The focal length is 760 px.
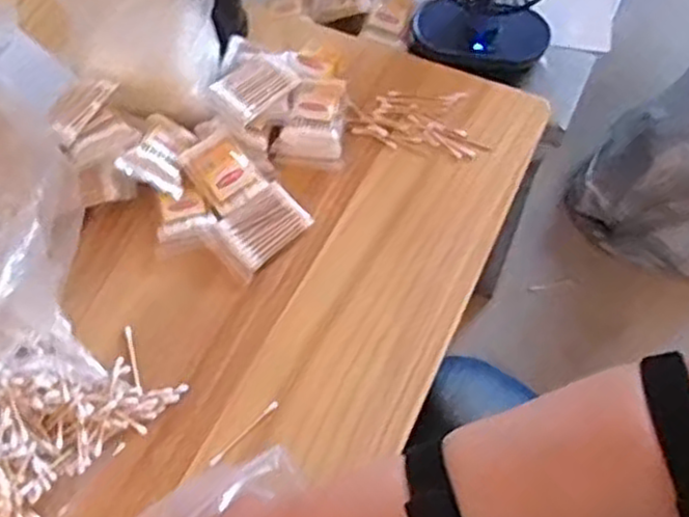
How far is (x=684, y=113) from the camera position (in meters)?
1.18

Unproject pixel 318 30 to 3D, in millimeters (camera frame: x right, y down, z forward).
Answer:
(-29, -250, 834)

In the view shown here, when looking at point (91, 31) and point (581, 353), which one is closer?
point (91, 31)

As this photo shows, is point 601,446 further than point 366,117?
No

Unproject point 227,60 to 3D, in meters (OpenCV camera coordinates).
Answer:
(-0.121, -0.206, 0.790)

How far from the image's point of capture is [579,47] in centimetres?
87.6

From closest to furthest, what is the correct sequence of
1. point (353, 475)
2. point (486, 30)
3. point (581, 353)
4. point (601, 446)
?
point (601, 446) < point (353, 475) < point (486, 30) < point (581, 353)

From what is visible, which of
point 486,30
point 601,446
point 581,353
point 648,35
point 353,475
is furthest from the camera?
point 648,35

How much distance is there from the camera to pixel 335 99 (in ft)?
2.43

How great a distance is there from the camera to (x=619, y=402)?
362 millimetres

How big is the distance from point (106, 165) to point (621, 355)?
35.41 inches

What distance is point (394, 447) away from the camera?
640 millimetres

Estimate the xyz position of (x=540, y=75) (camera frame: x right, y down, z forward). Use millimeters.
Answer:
(230, -215, 899)

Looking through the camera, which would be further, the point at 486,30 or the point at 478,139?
the point at 486,30

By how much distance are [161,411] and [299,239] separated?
194 millimetres

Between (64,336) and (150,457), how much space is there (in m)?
0.13

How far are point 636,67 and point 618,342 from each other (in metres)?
0.52

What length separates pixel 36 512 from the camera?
0.58 metres

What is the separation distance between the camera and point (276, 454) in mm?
436

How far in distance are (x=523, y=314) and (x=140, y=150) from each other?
75.0 cm

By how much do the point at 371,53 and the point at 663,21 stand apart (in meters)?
0.94

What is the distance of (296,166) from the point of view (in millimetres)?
730

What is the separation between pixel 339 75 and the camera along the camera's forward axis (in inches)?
30.02
